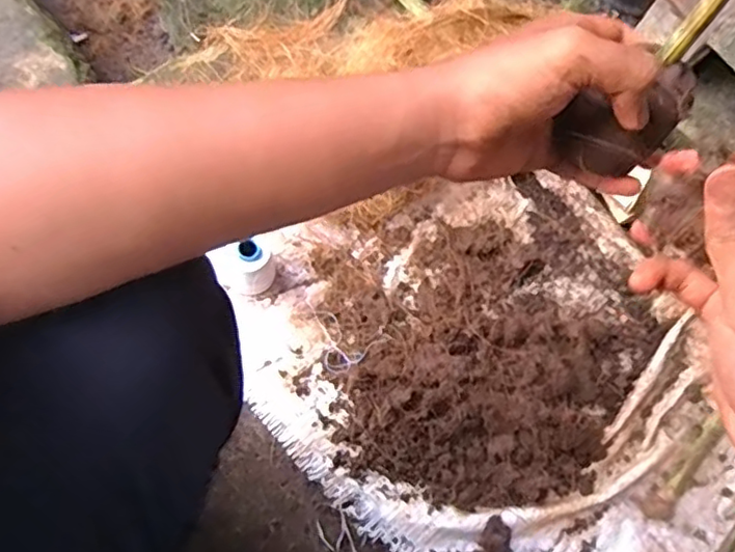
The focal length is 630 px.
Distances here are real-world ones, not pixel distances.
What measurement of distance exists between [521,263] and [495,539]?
32.0 centimetres

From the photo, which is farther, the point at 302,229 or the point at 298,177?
the point at 302,229

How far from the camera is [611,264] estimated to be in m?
0.805

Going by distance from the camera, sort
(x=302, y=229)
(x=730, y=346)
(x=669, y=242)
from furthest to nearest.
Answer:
(x=302, y=229) → (x=669, y=242) → (x=730, y=346)

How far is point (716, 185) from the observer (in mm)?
275

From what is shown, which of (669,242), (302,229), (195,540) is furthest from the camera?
(302,229)

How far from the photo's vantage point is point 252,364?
0.737 meters

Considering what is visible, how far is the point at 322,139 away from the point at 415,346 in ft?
1.582

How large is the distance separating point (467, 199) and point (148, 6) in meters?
0.636

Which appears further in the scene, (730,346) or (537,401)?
(537,401)

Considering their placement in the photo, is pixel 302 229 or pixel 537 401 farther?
pixel 302 229

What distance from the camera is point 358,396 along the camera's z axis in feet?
2.401

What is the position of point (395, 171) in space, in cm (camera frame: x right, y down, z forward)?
(1.4, -5.2, 31.7)

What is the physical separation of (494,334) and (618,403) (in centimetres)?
16.8

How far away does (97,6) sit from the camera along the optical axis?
1.031 m

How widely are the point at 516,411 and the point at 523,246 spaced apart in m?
0.209

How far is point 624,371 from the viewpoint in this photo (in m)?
0.761

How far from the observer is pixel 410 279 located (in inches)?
30.78

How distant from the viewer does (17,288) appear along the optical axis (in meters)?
0.269

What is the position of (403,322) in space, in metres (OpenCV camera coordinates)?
(0.043, 0.056, 0.766)

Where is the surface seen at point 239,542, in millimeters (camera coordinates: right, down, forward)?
(-140, 291, 690)

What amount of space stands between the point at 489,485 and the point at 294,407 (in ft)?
0.773

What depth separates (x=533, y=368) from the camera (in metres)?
0.730
